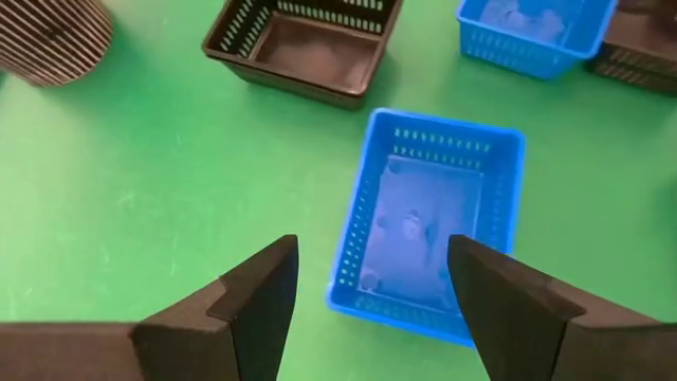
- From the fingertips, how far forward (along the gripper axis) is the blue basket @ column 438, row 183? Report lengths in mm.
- 189 mm in the pointing direction.
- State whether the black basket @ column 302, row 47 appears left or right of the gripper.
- Left, judging by the image.
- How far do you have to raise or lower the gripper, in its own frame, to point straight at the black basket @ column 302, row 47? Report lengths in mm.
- The gripper should go 78 mm up.
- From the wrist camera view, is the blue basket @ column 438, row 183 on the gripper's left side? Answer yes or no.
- No.
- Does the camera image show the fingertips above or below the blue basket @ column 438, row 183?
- In the camera image, the fingertips are below the blue basket @ column 438, row 183.
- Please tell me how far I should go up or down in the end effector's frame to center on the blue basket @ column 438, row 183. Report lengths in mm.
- Go 39 mm down.
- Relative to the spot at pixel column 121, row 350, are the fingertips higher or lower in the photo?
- The fingertips are higher in the photo.
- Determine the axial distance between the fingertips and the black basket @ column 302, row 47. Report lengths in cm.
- Close to 29.3 cm.
